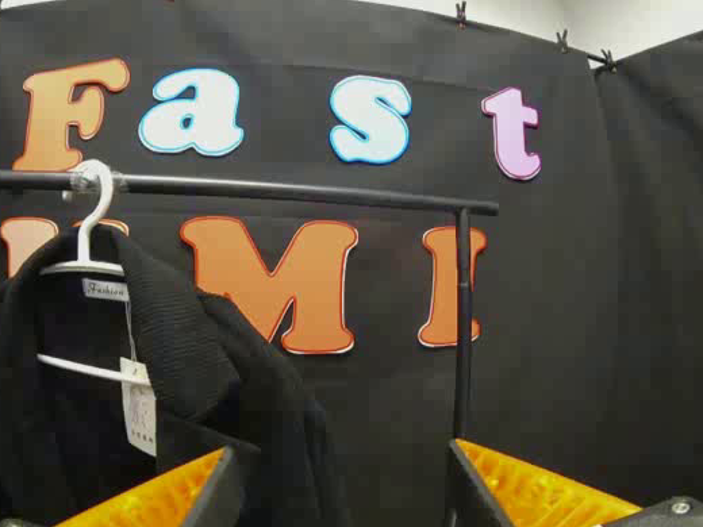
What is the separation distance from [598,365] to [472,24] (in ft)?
3.942

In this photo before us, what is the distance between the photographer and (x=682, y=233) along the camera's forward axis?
93.6cm

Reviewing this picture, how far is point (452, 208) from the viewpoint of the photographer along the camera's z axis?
0.491 m

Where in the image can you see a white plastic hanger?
(83, 258)

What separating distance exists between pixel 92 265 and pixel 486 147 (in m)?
0.949

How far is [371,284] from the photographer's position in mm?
934

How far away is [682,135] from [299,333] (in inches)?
48.36

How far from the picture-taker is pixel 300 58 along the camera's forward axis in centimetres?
92.4

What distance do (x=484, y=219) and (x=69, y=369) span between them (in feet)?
3.026

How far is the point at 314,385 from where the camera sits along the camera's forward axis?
0.911 meters

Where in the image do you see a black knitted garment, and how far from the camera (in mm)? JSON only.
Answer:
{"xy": [164, 427], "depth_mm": 239}

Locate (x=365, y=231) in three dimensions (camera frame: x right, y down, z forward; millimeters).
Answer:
(31, -78, 929)

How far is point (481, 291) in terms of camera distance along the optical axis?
995mm

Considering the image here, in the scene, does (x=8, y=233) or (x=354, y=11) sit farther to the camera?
(x=354, y=11)

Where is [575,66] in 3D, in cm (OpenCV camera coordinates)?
(74.2, -71.5, 112.3)

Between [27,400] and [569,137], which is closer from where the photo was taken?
[27,400]

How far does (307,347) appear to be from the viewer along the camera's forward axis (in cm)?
90.2

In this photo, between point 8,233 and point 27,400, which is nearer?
point 27,400

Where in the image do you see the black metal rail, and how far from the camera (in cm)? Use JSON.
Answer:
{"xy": [137, 184], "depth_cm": 32.9}

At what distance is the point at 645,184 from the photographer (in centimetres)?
106.3
